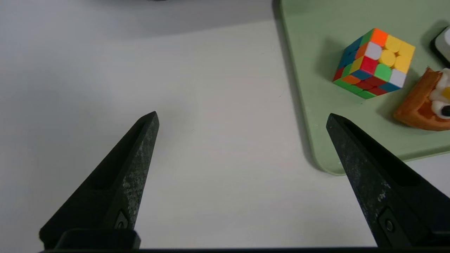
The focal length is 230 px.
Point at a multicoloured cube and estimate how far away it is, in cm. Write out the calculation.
Pixel: (377, 57)
Edge pixels: (344, 51), (405, 79)
Span in pixels = sqrt((405 - 344)**2 + (79 - 51)**2) = 67 px
Actual span ~ 8.0 cm
Distance from the camera = focal length * actual span / span in pixels = 230 * 8.0 / 67 = 27.5 cm
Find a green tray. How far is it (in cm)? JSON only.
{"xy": [325, 23], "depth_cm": 31.5}
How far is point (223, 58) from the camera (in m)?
0.30
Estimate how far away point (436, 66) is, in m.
0.32
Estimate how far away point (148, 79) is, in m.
0.29
